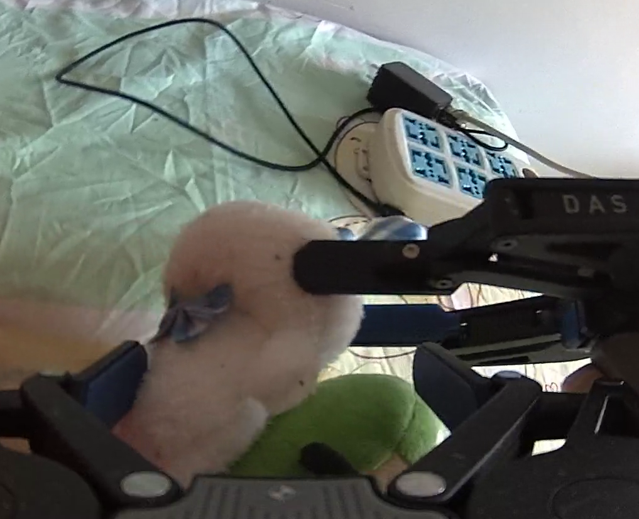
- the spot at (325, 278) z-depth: 13.8 centimetres.
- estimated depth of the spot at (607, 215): 10.4 centimetres.
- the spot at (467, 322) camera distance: 18.9 centimetres.
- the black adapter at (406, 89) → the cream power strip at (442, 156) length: 7.8 centimetres.
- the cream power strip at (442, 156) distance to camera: 33.2 centimetres.
